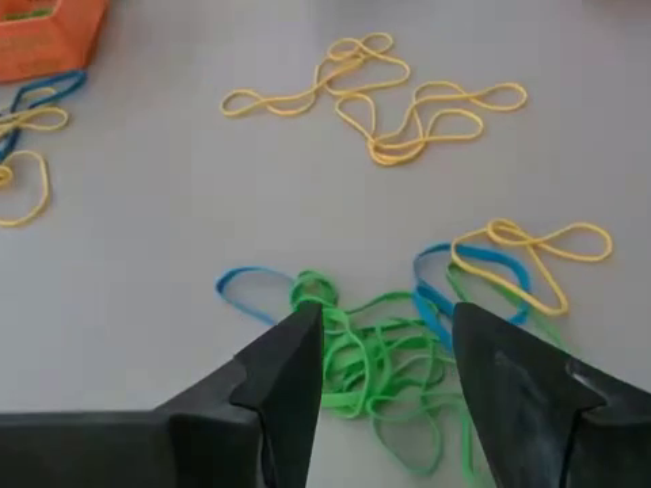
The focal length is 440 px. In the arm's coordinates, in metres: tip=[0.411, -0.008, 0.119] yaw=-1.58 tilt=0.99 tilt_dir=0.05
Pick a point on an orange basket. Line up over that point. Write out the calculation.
Orange basket: pixel (37, 45)
Going straight down, the gripper lands at: (395, 440)
Error right in the image ≈ -0.289 m
Error up in the image ≈ 0.319 m
Image right, in the arm's axes = (cos(yaw), sin(yaw)) = (cos(-1.58), sin(-1.58)) = (-0.009, -1.000)
Image up, in the arm's axes = (-sin(yaw), cos(yaw)) = (1.000, -0.009)
Move = error right · image right + error up · image up = -0.289 · (-0.009, -1.000) + 0.319 · (1.000, -0.009) = (0.322, 0.286) m
Target = tip + move = (0.411, -0.008) + (0.322, 0.286) = (0.733, 0.278) m
Length of the move = √(0.322² + 0.286²) = 0.431 m
Lined up already (within 0.02 m)? 0.431 ≥ 0.02, so no
